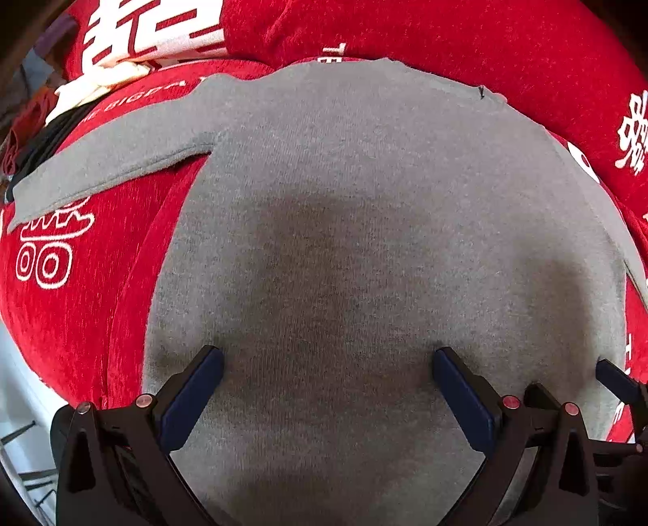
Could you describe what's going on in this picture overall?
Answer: A grey long-sleeved top is spread out over plush red fabric decorated with white characters and designs. Black gripper jaws with dark blue pads reach in from the bottom edge. A few other bits of cloth, including cream and black pieces, are bunched up at the left.
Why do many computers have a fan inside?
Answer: The fan moves air through the computer to keep its parts from overheating.
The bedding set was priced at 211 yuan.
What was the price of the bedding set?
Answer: 211 yuan
What's the depth of the small grey long-sleeved sweater located at (364, 226) in this frame, in centimetres?
Answer: ~13.2 cm
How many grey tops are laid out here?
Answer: There is one grey top.
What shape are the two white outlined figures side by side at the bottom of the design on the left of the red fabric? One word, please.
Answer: Oval
Figure out the depth difference between pixel (466, 286) and the closer pixel (256, 418)
Use centimetres.
Answer: ~2.2 cm
